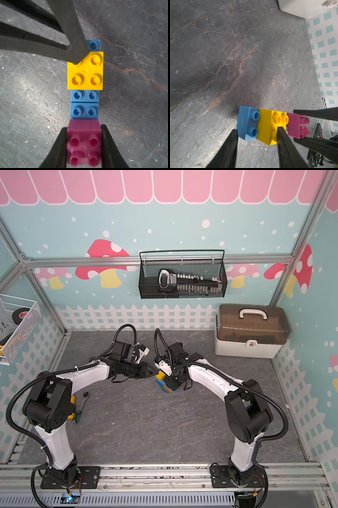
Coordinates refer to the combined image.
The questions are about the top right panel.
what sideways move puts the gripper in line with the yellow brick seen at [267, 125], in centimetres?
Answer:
Right 1.2 centimetres.
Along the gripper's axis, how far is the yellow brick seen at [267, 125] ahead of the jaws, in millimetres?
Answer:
7 millimetres.
